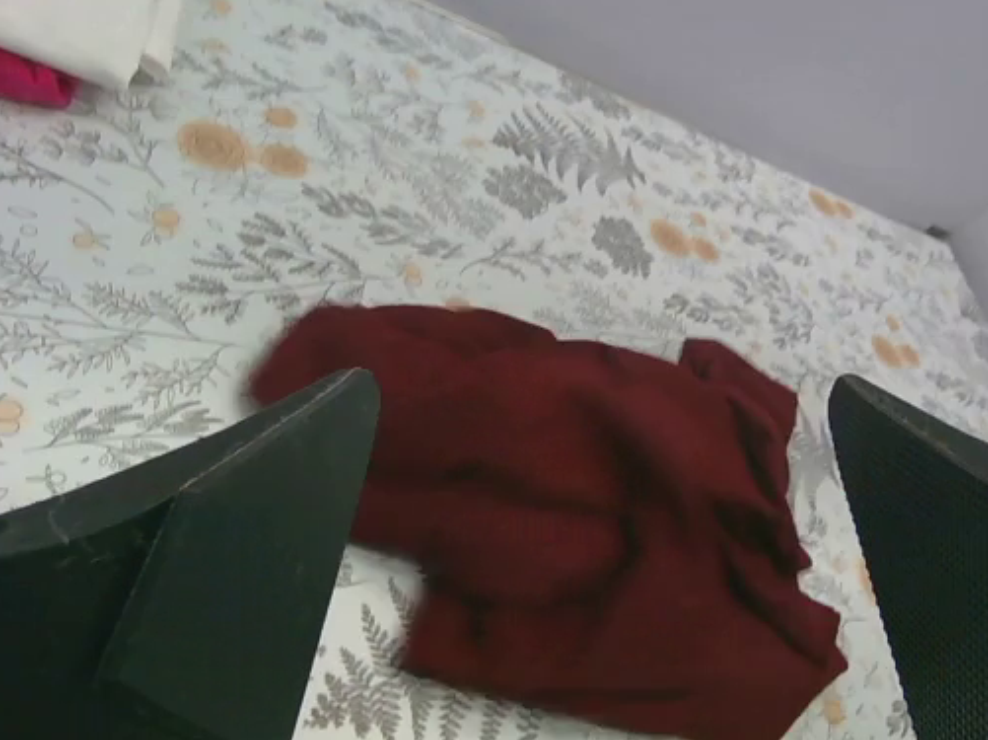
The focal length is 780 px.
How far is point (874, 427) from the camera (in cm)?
12.5
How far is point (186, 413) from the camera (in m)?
0.359
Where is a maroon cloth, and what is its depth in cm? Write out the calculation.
Pixel: (582, 496)
Opposite edges: (508, 698), (590, 342)
Size in the image = √((590 − 508)² + (698 − 342)²) = 365 px
Real size ≈ 19.6 cm
Distance = focal length × real size ÷ size in the image = 780 × 19.6 ÷ 365 = 41.9 cm
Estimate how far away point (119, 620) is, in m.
0.073
